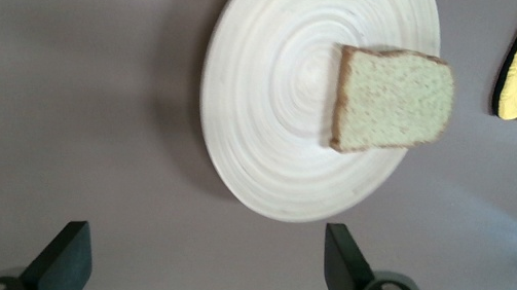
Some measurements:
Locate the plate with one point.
column 291, row 81

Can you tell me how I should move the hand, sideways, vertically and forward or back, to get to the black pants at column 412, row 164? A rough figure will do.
The camera can't see the black pants from here.

